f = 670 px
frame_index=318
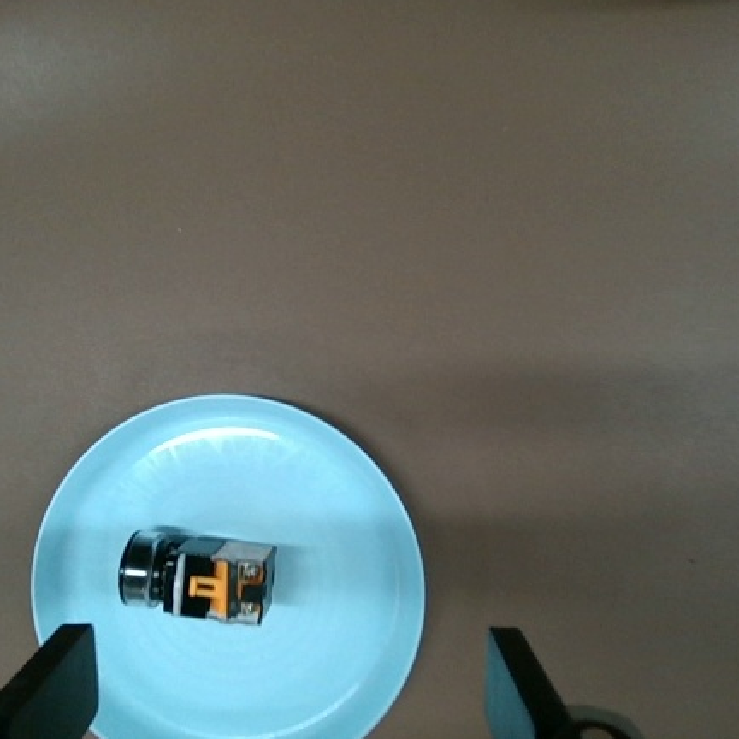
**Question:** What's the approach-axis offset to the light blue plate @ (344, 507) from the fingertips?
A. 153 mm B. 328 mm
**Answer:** A

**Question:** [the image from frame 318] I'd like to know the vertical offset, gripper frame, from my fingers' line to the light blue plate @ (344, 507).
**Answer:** up 4 mm

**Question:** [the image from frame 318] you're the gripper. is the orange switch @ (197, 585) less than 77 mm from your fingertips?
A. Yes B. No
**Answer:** B

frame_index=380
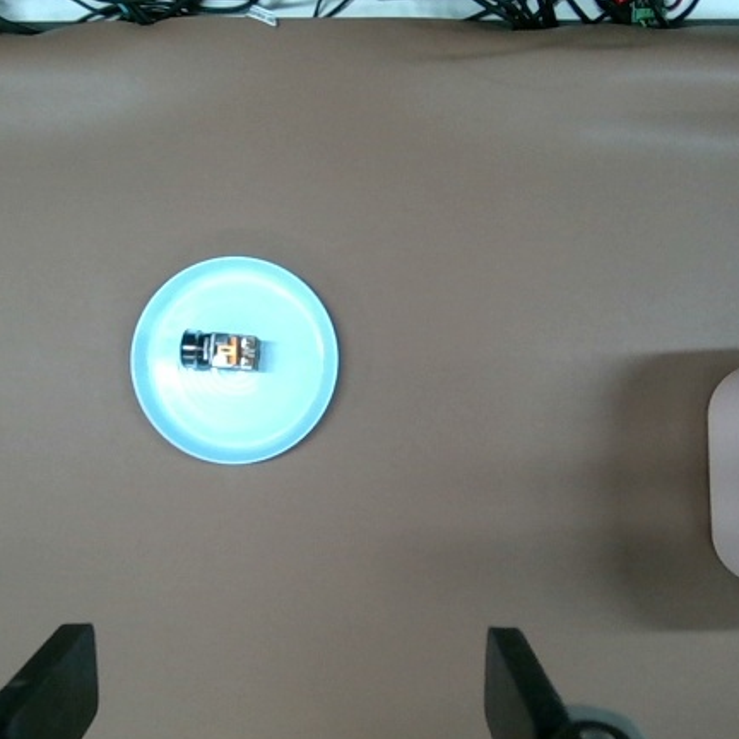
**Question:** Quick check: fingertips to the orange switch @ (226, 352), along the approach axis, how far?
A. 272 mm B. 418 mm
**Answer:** B

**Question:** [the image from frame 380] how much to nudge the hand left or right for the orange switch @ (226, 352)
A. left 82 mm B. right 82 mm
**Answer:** A

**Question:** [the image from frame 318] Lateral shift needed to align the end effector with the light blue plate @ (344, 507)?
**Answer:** right 16 mm

